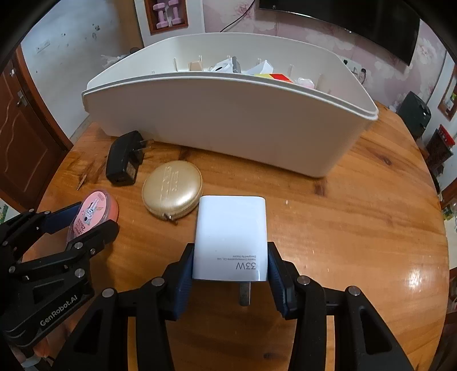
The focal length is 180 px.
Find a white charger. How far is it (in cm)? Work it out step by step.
Position in the image: (230, 236)
Opposite edges: (194, 249), (267, 251)
Span in the image = √((267 − 194)² + (251 − 249)²) = 73 px
True span ≈ 4.3 cm
Depth = focal length × true span ÷ span in the image = 180 × 4.3 ÷ 73 = 10.6 cm
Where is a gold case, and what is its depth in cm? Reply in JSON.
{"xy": [171, 190], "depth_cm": 12.9}
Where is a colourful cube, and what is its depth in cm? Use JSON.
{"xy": [274, 76], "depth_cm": 14.9}
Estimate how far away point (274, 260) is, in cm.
9.2
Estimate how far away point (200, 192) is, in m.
0.14
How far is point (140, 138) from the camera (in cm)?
15.8
